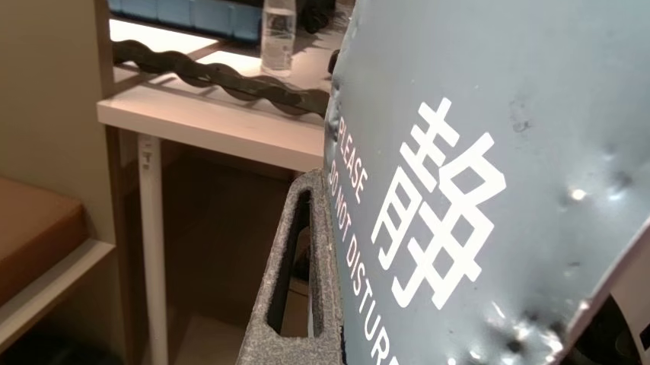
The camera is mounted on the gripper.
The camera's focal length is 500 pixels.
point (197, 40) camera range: 111.6 cm
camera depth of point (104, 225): 91.6 cm
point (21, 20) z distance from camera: 76.6 cm
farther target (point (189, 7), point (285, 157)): Point (189, 7)
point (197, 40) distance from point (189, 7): 8.7 cm
